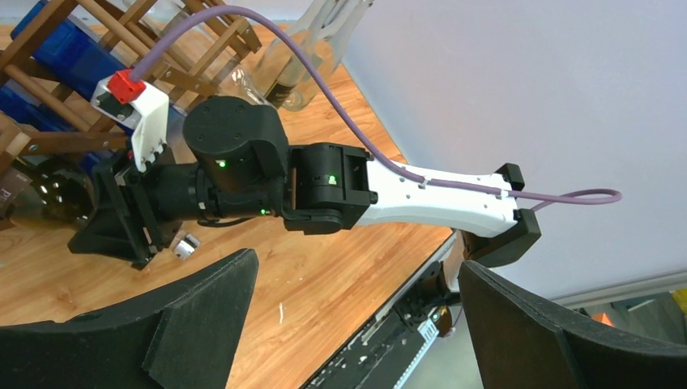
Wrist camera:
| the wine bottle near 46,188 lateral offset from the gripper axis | Left by 29.1 centimetres |
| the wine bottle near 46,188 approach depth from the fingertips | 13.1 centimetres |
